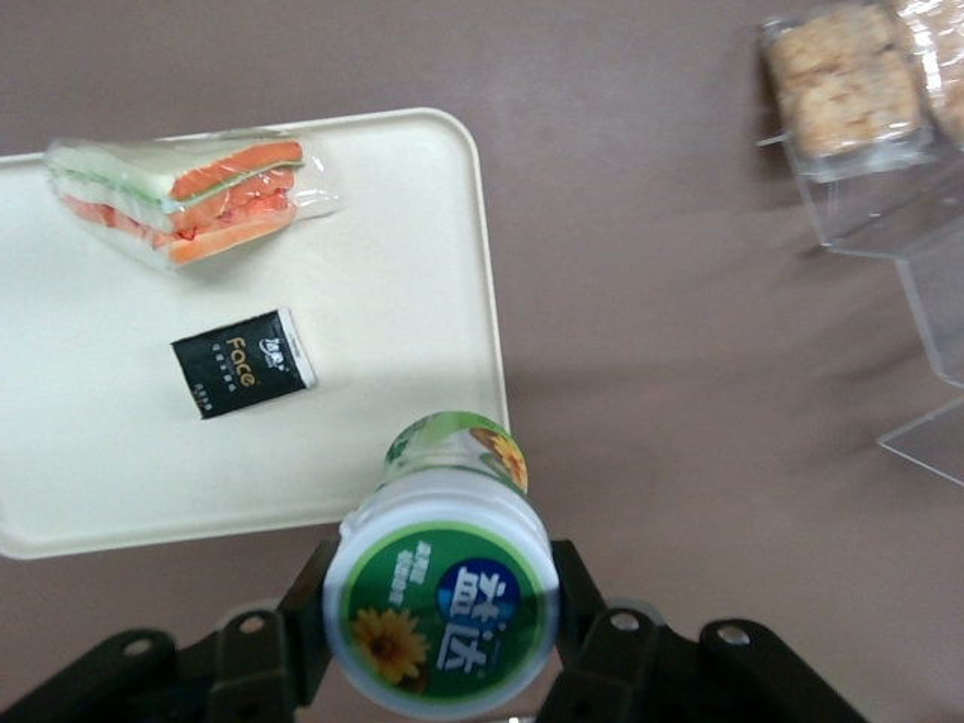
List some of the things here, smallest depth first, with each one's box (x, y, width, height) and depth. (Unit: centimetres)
- wrapped sandwich: [45, 131, 261, 136], 28.2 cm
- wrapped sandwich: [762, 0, 170, 182], 32.8 cm
- black tissue packet: [172, 309, 144, 110], 36.7 cm
- clear acrylic stand: [785, 140, 179, 345], 39.3 cm
- white tray: [0, 110, 508, 447], 40.6 cm

